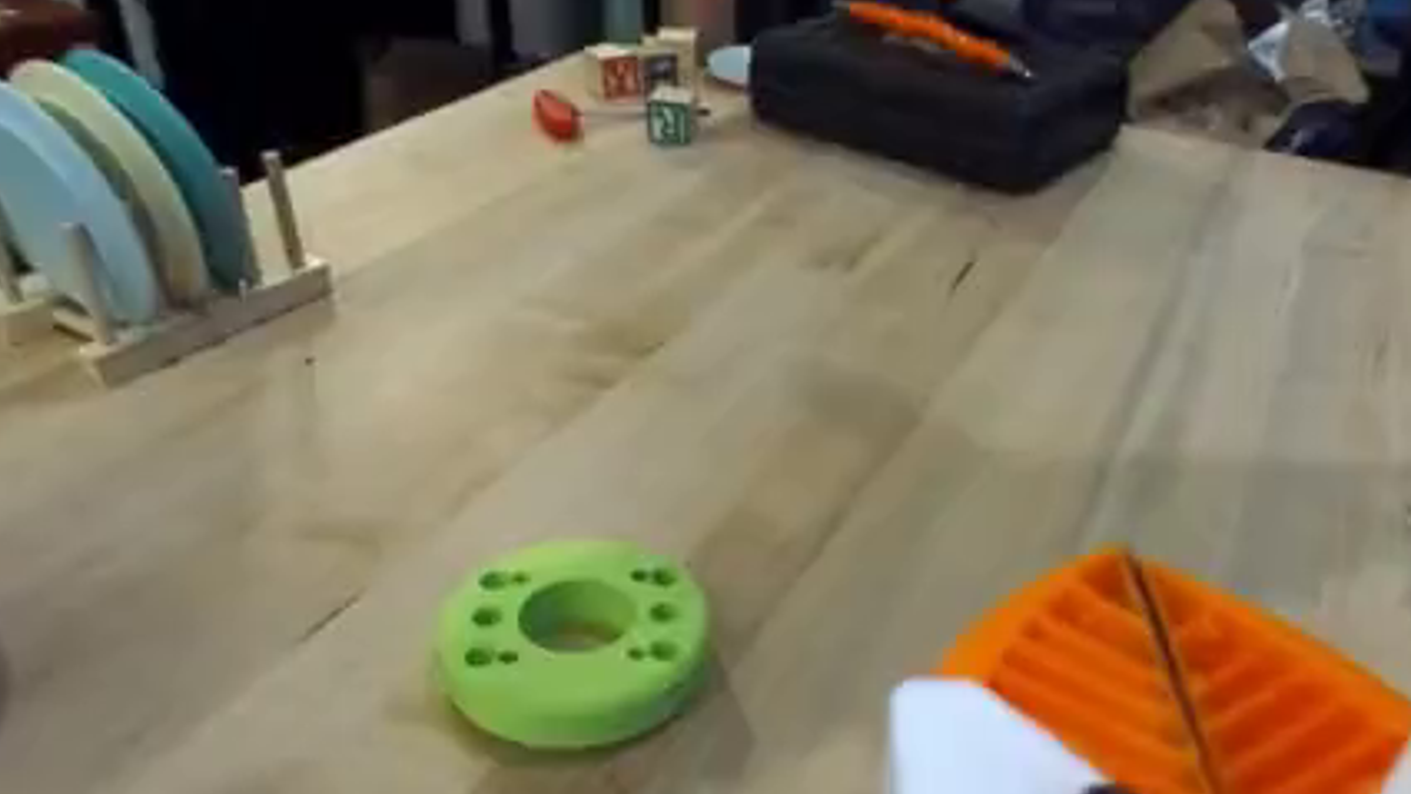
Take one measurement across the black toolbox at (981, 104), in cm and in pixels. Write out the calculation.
Physical size ≈ 26.5 cm
Endpoints: (752, 60), (1117, 131)
Apparent size = √((1117 − 752)² + (131 − 60)²) = 372 px
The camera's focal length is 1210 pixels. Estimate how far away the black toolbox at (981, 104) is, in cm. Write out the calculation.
Depth = focal length × physical size ÷ apparent size = 1210 × 26.5 ÷ 372 = 86.2 cm
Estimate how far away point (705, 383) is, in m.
0.570
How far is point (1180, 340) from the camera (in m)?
0.638
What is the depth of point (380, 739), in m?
0.376
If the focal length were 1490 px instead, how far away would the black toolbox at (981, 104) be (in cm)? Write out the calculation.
Depth = focal length × physical size ÷ apparent size = 1490 × 26.5 ÷ 372 = 106.1 cm
